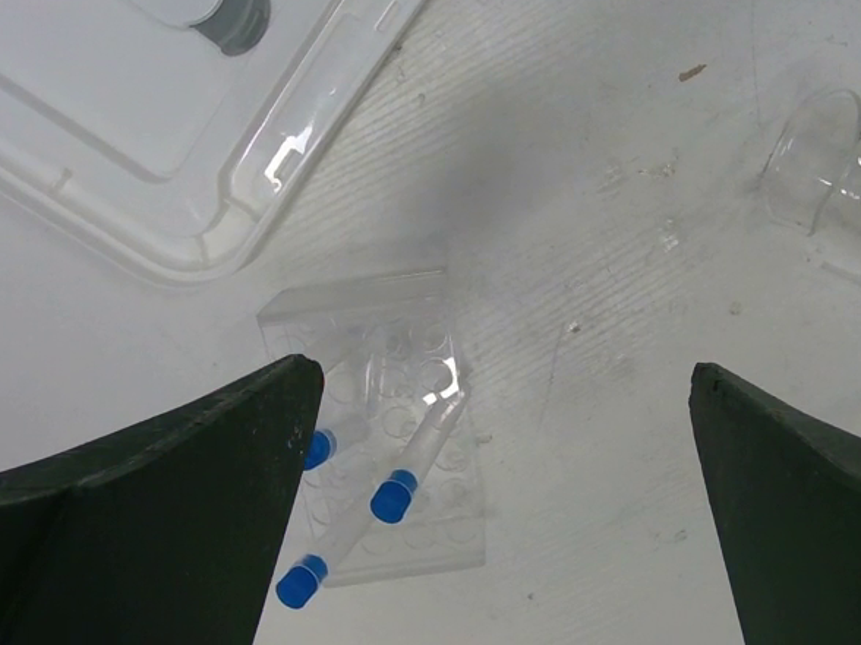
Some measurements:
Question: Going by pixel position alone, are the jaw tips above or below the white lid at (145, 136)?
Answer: below

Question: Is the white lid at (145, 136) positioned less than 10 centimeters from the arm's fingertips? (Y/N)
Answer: N

